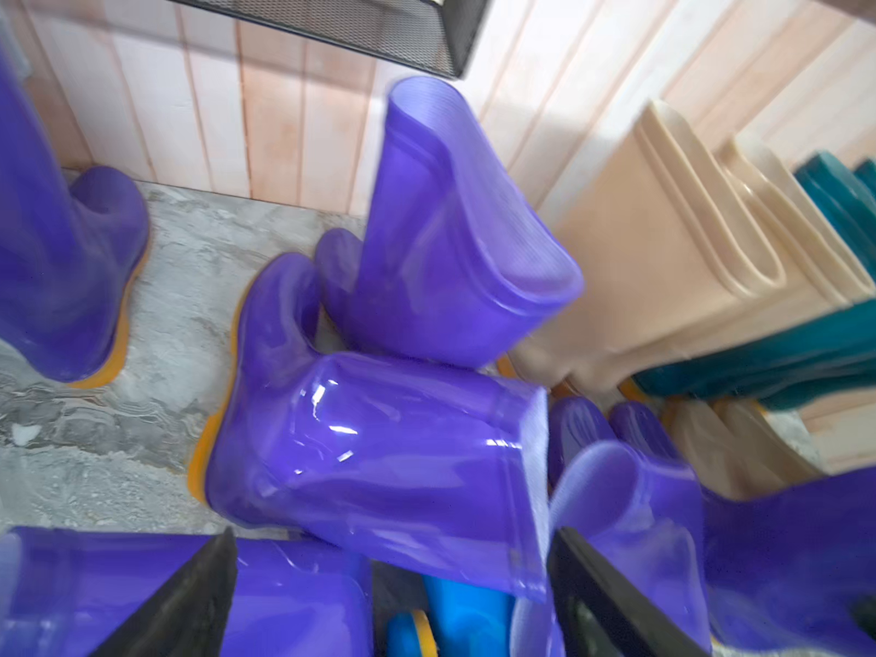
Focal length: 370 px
Q: Scanning the photo from its left edge to its right, does the centre come before or after the purple rain boot at pixel (17, 254)?
A: after
Q: Poking the glossy purple rubber boot at pixel (382, 453) so it drifts toward the purple rain boot at pixel (17, 254): right or left side, as the camera sees it?
A: right
Q: If this image were a map with north pointing up, which of the glossy purple rubber boot at pixel (382, 453) or the purple rain boot at pixel (17, 254) would lie further north?
A: the purple rain boot
